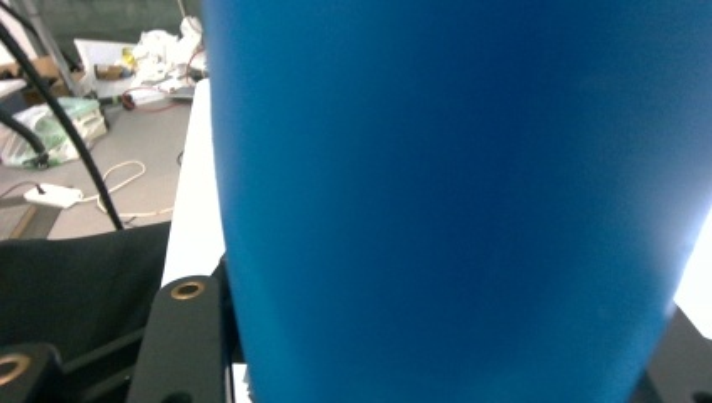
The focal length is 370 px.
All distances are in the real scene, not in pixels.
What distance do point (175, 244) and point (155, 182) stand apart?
1.551 metres

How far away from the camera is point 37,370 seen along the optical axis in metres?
0.064

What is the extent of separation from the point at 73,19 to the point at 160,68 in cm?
73.3

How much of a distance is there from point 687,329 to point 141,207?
1.679m

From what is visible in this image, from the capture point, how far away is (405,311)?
0.172 feet

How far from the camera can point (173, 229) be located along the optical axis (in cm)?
28.3

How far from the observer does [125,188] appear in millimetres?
1581

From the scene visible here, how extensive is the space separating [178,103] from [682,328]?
2.779 m

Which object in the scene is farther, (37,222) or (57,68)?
(57,68)

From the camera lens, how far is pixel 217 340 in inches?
2.70

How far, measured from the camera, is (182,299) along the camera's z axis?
79 mm

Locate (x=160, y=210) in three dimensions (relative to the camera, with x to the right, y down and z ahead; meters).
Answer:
(-0.773, 0.033, 1.446)

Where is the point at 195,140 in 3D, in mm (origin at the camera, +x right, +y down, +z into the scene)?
(-179, -70, 409)

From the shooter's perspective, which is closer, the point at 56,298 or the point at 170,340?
the point at 170,340

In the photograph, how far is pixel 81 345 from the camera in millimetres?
315

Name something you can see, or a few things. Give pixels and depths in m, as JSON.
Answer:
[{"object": "bottle", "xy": [454, 183], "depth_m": 0.044}]

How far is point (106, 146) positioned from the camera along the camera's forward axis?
6.291ft

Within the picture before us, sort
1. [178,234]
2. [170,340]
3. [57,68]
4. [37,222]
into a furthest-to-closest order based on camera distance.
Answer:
[57,68] → [37,222] → [178,234] → [170,340]
